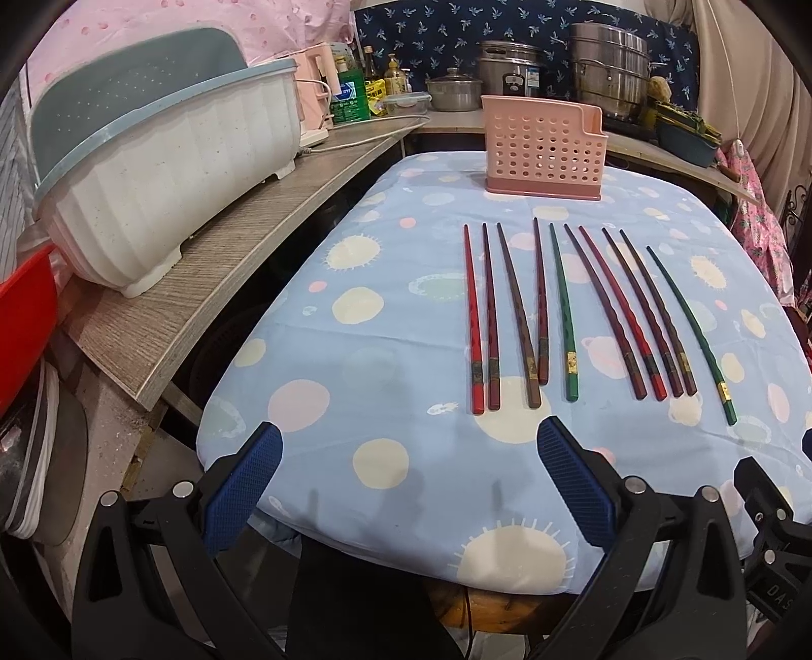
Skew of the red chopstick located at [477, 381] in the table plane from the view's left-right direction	84°
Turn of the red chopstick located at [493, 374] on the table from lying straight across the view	81°
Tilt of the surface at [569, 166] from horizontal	90°
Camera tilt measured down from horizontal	47°
